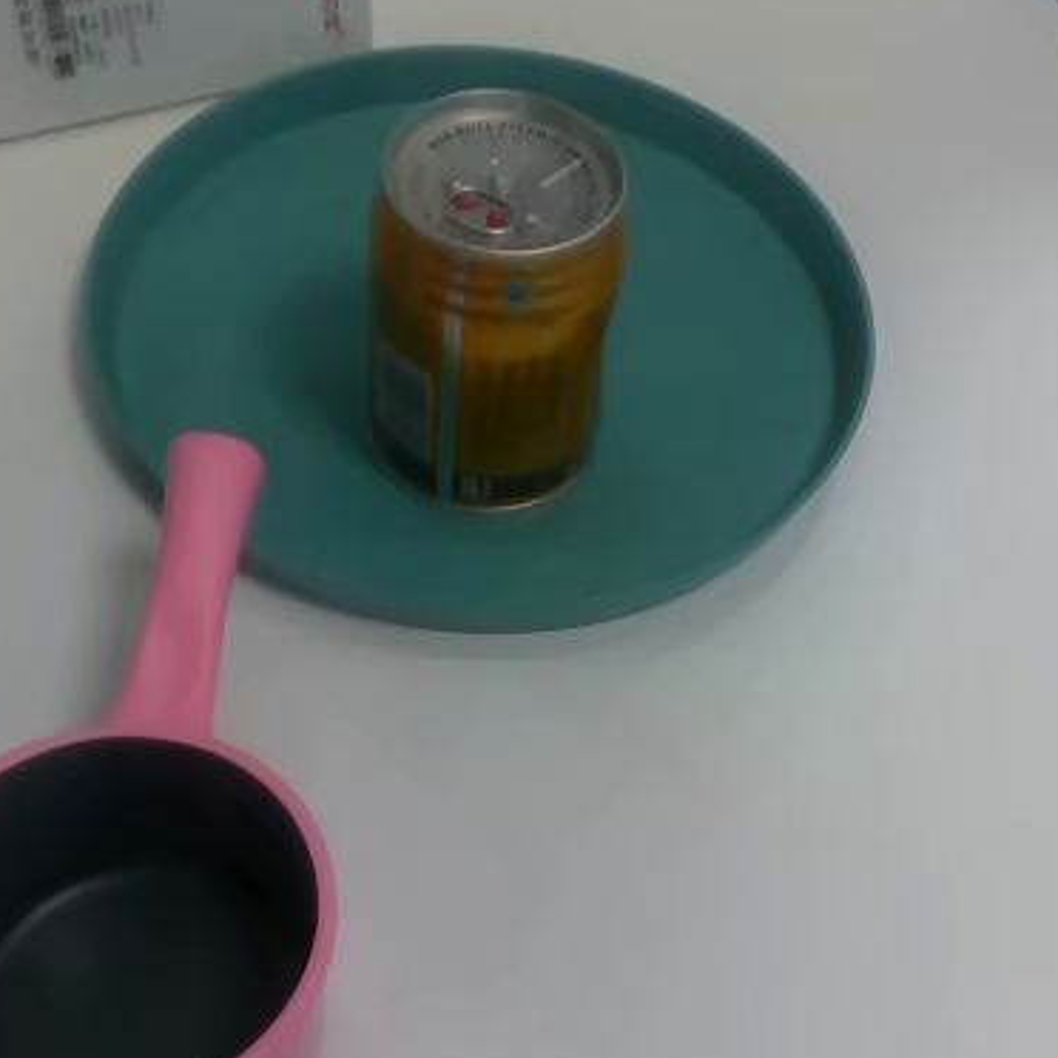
**How far should the jaws open to grab the can?**
0.060 m

**Can you tell how far the can is from the camera?**
0.408 m

**Need the can's length.**
0.107 m

**which one closer to camera, the pan or the plate?**
the pan

